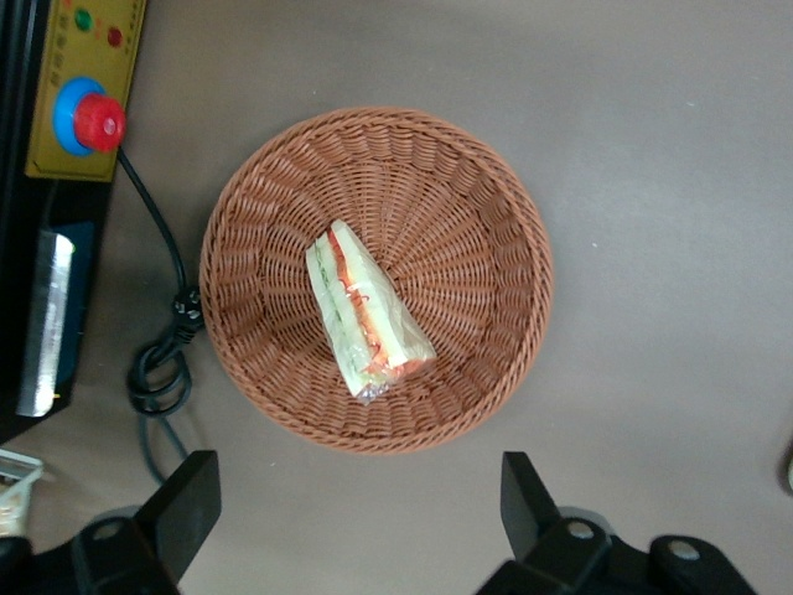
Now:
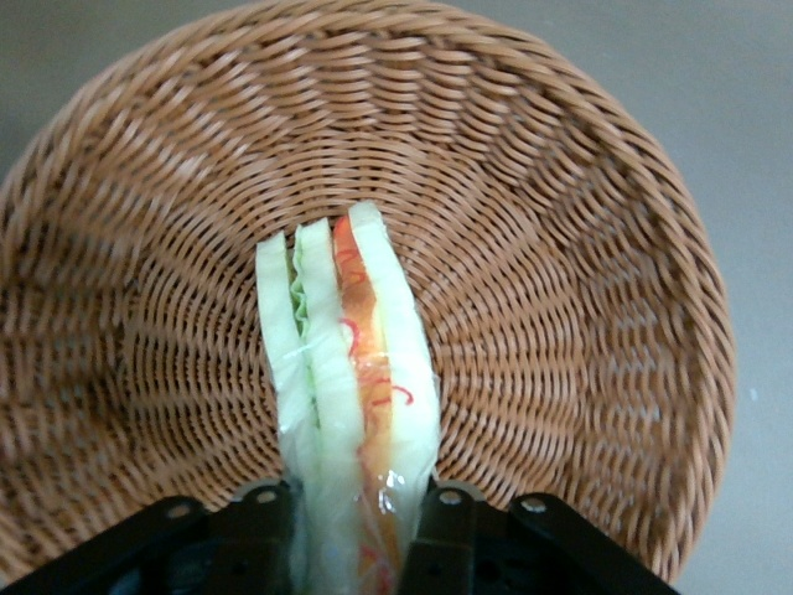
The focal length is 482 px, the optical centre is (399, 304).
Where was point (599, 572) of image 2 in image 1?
on the gripper
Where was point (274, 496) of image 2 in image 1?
on the gripper
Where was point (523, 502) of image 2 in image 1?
on the gripper
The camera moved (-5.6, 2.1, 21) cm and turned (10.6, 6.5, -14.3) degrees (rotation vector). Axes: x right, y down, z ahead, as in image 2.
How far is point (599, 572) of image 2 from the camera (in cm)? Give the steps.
Same point in image 1: it moves with the camera, so can't triangulate
Depth by eye ≈ 9.0 cm
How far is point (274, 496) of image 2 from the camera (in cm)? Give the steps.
Same point in image 1: it moves with the camera, so can't triangulate
Depth by eye ≈ 11.9 cm
